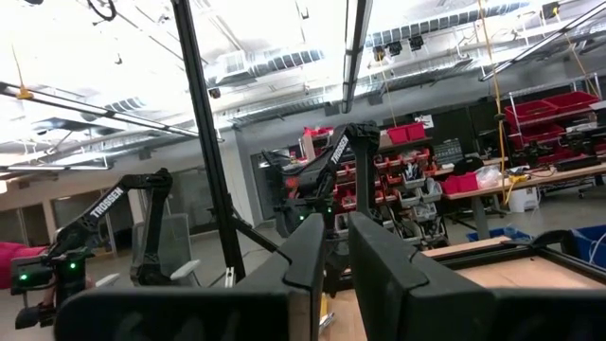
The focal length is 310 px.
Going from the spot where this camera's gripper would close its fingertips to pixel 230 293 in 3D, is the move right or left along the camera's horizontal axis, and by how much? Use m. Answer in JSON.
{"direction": "left", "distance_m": 0.019}

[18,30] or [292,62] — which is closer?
[18,30]

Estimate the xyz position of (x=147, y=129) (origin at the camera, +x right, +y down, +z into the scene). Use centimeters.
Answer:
(-218.4, -59.8, 430.4)

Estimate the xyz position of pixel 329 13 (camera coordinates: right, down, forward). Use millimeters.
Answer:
(279, -1615, 3130)

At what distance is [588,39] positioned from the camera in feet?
12.762

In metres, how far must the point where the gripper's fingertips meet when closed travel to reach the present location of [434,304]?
0.062

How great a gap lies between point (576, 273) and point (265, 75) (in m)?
3.463

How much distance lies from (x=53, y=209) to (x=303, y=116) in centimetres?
392.4

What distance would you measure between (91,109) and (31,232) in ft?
8.000

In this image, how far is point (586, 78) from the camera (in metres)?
3.734

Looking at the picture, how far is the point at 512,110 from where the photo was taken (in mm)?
3595

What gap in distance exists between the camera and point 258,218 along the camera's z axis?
4.573 meters

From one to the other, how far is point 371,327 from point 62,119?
15.157ft

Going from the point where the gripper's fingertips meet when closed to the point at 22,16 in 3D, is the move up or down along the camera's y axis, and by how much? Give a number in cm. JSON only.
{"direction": "up", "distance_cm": 120.7}

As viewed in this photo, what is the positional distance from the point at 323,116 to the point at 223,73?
5.706 feet

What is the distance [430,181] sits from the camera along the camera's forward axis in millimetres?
2115

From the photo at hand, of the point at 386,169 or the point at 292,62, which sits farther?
the point at 292,62

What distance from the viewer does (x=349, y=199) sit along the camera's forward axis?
2.341m

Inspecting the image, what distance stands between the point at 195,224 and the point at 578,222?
14.624 ft

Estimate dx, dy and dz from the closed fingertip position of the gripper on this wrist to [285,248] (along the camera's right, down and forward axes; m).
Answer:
(-0.015, 0.000, -0.033)

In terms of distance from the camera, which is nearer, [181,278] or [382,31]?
[181,278]

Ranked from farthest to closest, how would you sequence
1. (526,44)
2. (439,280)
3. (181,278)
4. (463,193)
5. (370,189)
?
(526,44), (463,193), (181,278), (370,189), (439,280)

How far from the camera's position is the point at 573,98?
360.1 cm

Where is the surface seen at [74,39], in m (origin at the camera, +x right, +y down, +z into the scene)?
(-1.996, -1.158, 2.664)

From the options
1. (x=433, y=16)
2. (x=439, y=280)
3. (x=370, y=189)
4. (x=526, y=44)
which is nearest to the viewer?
(x=439, y=280)

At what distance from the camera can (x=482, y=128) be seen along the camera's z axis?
3597 millimetres

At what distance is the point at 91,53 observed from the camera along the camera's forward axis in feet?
9.401
